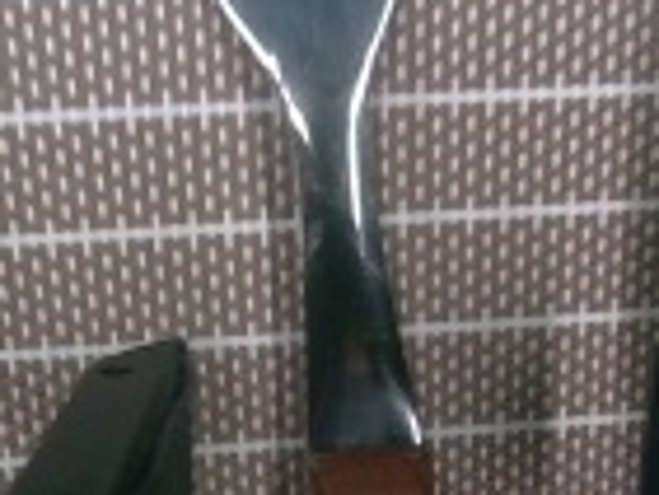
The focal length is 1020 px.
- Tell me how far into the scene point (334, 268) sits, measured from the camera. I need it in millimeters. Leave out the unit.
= 112
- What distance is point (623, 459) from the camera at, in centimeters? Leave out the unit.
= 12.4
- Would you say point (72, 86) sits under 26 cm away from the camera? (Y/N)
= Y
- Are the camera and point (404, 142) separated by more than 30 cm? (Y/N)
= N
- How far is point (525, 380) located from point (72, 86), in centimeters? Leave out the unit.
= 6.1
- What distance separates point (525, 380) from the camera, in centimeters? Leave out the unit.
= 12.0
